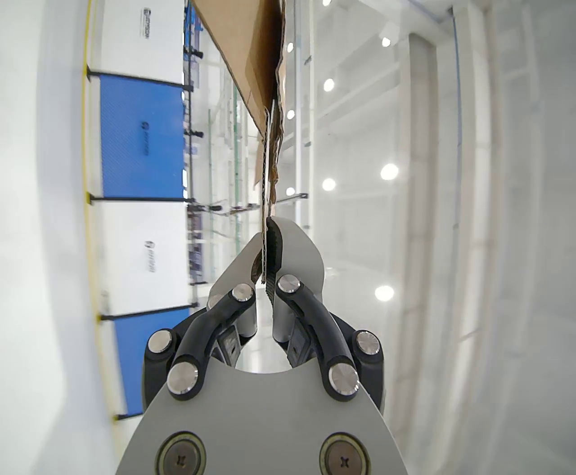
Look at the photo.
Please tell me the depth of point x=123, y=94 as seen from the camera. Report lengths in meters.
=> 2.34
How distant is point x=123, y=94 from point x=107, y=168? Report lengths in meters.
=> 0.86
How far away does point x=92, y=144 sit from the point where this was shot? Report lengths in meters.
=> 2.29
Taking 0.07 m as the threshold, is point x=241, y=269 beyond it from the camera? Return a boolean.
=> true
